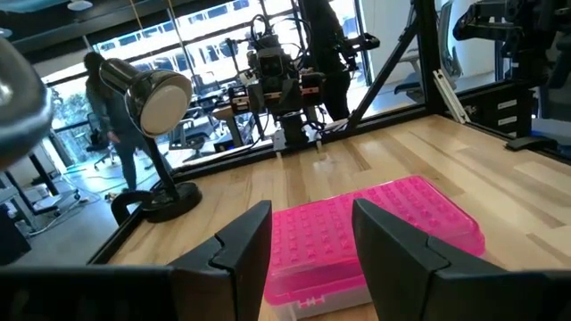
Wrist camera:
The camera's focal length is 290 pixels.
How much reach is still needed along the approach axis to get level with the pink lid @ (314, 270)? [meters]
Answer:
About 0.113 meters.
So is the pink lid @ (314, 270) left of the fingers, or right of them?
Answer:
Right.
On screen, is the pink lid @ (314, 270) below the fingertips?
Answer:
Yes.
